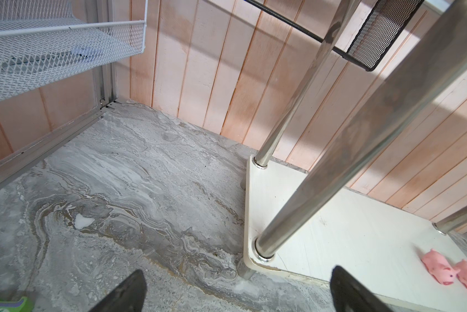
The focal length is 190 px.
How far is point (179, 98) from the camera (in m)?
0.456
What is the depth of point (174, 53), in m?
0.404
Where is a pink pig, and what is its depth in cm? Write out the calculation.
Location: (439, 268)
Opposite edges: (433, 275), (446, 259)
Apparent size = sqrt((446 - 433)^2 + (275 - 259)^2) = 21 px
Physical size: about 3.1 cm
Depth = focal length * physical size / apparent size = 190 * 3.1 / 21 = 28.0 cm
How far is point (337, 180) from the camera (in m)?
0.137
